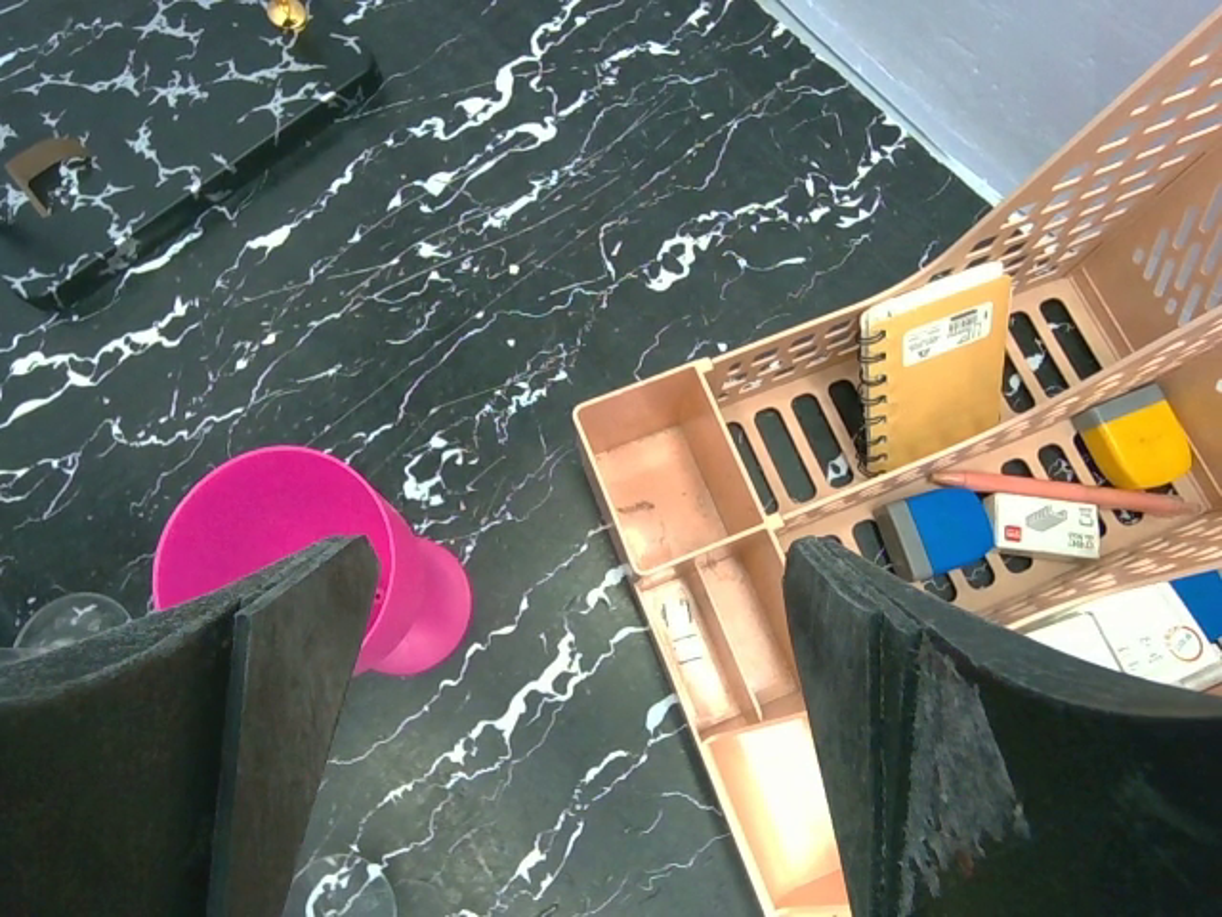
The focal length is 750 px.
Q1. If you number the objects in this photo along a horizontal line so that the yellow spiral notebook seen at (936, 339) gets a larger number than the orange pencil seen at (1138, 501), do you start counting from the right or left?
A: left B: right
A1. B

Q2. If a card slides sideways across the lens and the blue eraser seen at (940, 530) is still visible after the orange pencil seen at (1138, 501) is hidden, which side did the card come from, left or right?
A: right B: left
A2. A

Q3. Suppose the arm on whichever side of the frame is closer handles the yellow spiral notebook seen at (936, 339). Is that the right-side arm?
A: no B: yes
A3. B

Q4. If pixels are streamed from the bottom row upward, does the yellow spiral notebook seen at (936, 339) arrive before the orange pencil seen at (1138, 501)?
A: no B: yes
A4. A

